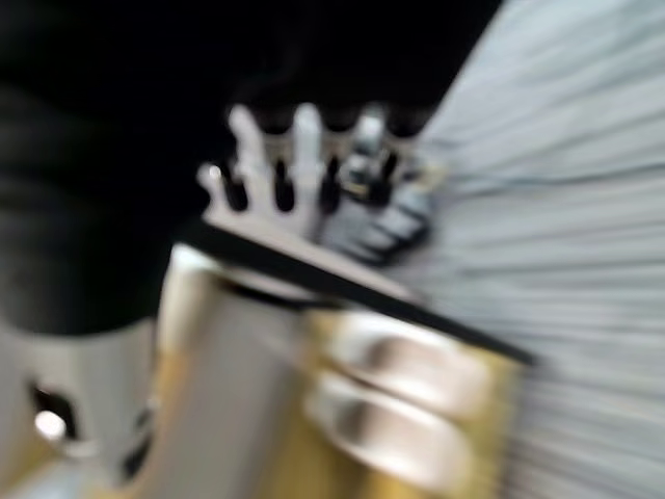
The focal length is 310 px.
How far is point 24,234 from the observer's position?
0.07m

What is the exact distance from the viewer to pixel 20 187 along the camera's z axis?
0.198ft

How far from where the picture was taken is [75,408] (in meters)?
0.10

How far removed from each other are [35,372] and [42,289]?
41 millimetres

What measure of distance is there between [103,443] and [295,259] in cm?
18.8

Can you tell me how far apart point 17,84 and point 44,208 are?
0.96 inches

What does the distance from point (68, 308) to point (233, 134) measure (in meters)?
0.06

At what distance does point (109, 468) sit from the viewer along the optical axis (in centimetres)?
12.8

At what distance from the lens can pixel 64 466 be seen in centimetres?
30.1

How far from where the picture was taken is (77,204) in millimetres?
64

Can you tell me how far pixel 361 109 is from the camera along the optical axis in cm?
7.2

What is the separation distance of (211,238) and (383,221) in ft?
1.95

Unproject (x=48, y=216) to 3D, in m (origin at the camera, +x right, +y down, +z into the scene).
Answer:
(-0.058, -0.008, 0.065)

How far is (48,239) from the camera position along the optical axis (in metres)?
0.07

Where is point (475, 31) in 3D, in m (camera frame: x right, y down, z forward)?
(0.027, -0.041, 0.058)

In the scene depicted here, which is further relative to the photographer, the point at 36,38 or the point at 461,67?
the point at 461,67

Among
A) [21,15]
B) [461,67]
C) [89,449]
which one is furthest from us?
[89,449]

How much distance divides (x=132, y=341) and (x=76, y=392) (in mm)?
27

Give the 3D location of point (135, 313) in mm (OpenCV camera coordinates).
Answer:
(-55, 16, 90)

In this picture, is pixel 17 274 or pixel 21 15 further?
pixel 17 274

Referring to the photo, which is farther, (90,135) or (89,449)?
(89,449)

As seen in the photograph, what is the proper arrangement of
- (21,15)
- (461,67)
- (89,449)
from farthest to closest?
(89,449) → (461,67) → (21,15)

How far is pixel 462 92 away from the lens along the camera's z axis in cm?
83.3
